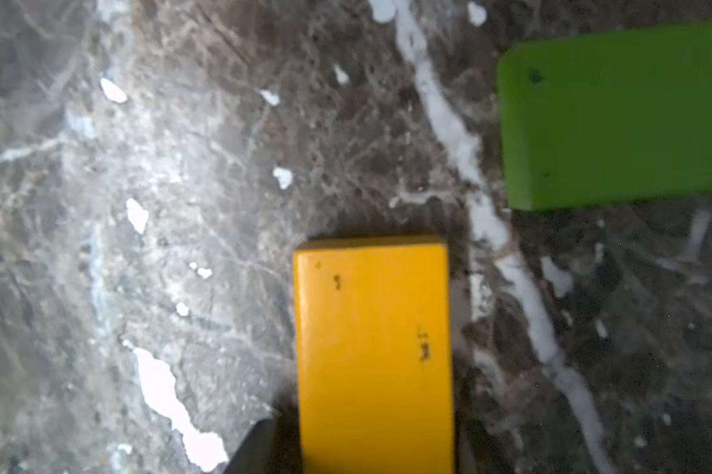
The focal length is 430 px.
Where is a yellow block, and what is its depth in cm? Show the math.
Location: (371, 286)
Endpoints: (299, 407), (451, 401)
Apparent size = √((451 - 299)² + (407 - 401)²) = 152 px
True size ≈ 2.9 cm
Depth = focal length × true size / apparent size = 430 × 2.9 / 152 = 8.2 cm
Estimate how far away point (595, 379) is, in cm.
9.6
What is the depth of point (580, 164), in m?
0.08
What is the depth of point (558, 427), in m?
0.10
